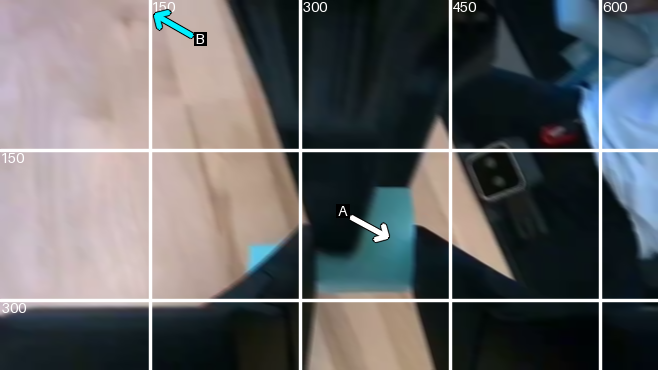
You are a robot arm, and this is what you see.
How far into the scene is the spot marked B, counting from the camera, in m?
0.266
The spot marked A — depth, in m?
0.097
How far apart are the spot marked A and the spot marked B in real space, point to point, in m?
0.277
